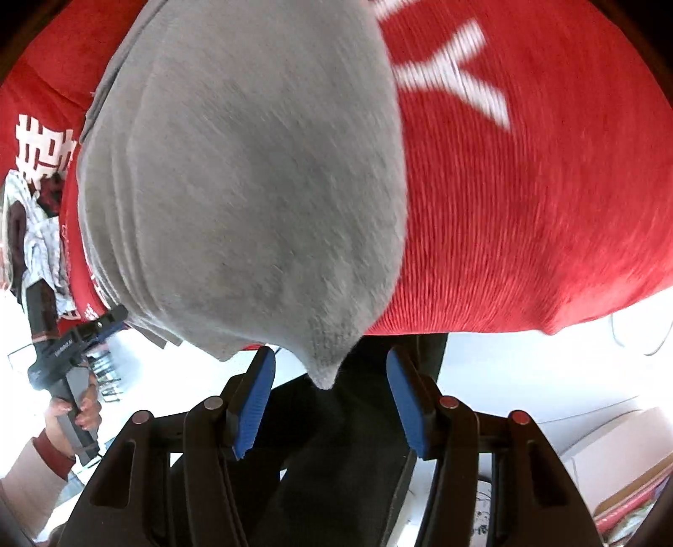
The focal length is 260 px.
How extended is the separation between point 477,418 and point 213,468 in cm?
7.4

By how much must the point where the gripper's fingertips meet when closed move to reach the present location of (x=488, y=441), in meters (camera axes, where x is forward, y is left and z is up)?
(-0.071, -0.048, -0.011)

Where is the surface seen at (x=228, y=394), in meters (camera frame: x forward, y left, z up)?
(0.085, 0.037, -0.040)

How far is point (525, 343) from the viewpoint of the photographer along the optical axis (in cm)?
43.3

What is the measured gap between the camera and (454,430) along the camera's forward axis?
58 mm

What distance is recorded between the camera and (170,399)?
0.87 metres

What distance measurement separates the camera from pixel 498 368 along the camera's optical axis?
478mm

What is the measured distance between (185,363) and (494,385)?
101.0 centimetres

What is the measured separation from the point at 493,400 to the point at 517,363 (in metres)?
0.12

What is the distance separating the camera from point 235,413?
70mm

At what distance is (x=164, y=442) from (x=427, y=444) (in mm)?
83

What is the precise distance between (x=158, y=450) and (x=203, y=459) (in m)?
0.03

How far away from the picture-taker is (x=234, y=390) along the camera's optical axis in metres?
0.09

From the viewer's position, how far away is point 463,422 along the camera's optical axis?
61 mm

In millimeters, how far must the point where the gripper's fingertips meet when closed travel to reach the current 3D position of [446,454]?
83

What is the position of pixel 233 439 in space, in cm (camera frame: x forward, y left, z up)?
(6.3, 2.8, -4.5)

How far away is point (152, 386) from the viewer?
0.85 meters

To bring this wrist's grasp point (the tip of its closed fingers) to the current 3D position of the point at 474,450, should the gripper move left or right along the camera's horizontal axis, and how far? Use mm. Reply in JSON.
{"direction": "right", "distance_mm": 37}

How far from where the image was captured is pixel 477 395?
51.7 cm

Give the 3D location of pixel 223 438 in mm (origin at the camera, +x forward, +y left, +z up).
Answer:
(63, 32, -45)
